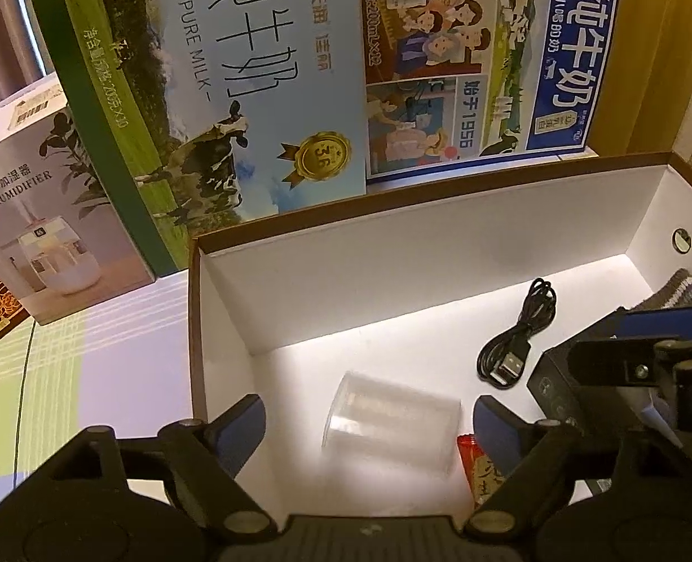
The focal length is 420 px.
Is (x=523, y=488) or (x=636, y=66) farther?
(x=636, y=66)

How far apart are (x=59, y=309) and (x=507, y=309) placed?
387mm

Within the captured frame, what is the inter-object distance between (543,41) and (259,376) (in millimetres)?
386

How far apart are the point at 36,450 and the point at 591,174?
459 mm

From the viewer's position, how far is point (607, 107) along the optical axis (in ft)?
1.78

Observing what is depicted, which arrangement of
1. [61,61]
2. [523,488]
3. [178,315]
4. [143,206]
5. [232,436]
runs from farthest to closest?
[178,315] > [143,206] > [61,61] > [232,436] > [523,488]

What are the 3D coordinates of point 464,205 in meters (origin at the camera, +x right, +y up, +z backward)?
(0.068, 0.044, -0.235)

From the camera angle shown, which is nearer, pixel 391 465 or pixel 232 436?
pixel 232 436

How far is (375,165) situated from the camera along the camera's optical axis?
396 millimetres

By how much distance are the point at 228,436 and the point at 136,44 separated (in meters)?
0.23

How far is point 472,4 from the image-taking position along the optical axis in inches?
11.31

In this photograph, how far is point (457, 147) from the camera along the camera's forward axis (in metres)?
0.40

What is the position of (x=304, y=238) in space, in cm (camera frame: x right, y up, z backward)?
(-2.2, 2.3, -22.6)

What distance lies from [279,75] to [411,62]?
0.415 feet

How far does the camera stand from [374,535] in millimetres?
56

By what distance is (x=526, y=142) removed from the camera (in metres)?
0.41

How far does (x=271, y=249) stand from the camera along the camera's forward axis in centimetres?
22.6

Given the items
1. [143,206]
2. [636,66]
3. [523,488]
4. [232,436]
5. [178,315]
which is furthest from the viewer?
[636,66]

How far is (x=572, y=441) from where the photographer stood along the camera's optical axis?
0.275 ft

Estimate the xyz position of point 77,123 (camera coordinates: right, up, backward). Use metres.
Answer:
(-0.178, 0.106, -0.223)

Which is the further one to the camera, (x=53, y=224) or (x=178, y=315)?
(x=178, y=315)

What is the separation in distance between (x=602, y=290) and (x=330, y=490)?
0.26 meters

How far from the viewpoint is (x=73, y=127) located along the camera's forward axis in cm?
22.4
